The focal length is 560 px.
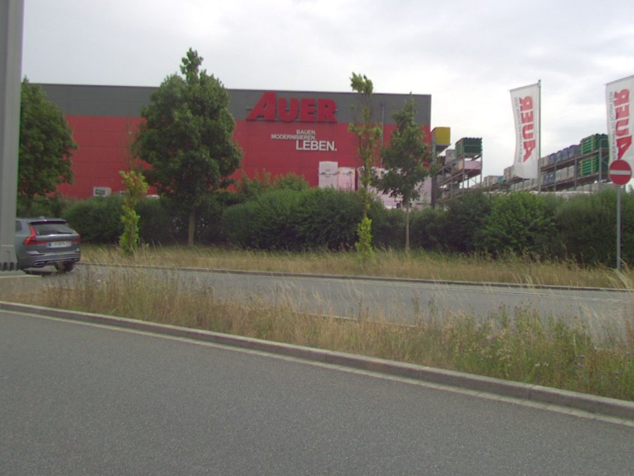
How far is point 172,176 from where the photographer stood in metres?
27.6

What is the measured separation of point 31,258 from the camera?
15042 mm

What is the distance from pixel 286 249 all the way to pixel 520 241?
35.4 feet

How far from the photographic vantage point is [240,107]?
42.7m

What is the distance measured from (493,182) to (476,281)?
37.9 metres

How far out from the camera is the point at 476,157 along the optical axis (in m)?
33.1

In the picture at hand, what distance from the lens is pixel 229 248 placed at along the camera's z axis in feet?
94.3

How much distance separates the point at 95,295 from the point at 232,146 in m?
20.8

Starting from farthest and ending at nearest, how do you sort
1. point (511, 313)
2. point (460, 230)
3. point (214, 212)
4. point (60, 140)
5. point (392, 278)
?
point (60, 140)
point (214, 212)
point (460, 230)
point (392, 278)
point (511, 313)

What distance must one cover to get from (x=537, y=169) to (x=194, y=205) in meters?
16.6

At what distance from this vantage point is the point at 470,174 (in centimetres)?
3306

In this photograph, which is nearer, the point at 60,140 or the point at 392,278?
the point at 392,278

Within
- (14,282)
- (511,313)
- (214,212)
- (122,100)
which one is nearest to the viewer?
(511,313)

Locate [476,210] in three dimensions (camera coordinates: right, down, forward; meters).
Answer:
(6.24, -1.04, 21.75)

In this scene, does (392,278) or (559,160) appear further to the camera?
(559,160)

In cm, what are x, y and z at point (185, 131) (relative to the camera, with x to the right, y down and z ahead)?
(-618, -489, 2638)

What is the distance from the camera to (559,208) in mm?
20059

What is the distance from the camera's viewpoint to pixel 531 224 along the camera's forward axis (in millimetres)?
19258

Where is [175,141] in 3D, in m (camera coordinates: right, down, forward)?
(-6.70, -4.47, 26.66)

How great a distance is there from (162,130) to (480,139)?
1800 cm

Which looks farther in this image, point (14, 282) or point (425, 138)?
point (425, 138)

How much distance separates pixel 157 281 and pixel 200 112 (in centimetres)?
1953

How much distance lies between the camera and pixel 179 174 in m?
27.1
